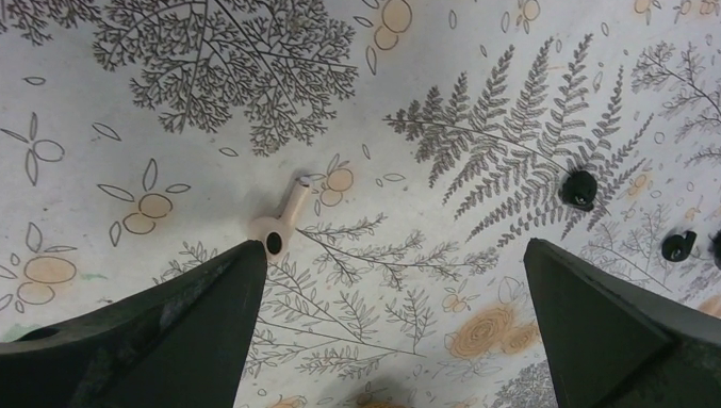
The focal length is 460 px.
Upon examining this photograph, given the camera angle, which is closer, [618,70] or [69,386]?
[69,386]

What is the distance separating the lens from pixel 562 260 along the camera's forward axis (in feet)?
0.379

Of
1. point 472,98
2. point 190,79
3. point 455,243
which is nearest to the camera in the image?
point 190,79

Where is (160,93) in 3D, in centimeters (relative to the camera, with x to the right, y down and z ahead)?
(-5.5, -3.1, 13.0)

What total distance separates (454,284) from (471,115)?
0.095 metres

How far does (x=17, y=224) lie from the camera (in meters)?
0.137

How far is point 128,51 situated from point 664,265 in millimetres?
351

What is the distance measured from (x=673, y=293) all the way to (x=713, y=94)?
0.643 feet

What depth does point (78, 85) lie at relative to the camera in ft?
0.402

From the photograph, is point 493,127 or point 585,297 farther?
point 493,127

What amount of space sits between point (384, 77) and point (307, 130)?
3.1cm

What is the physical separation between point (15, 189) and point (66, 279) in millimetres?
35

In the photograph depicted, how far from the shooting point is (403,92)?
0.158 m

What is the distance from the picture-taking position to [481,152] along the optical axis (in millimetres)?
187

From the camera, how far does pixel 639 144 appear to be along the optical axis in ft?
0.734

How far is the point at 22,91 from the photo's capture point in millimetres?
119

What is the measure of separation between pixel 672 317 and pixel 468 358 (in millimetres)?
217

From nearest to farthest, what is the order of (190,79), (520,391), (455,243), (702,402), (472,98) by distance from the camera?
(702,402)
(190,79)
(472,98)
(455,243)
(520,391)

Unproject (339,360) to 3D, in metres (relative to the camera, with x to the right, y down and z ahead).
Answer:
(-0.010, 0.078, 0.231)

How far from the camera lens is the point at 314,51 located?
13.9cm

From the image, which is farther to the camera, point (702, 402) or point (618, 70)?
point (618, 70)

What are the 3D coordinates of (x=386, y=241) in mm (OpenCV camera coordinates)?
(11, 16, 196)

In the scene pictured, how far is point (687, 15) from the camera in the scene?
18.5 centimetres
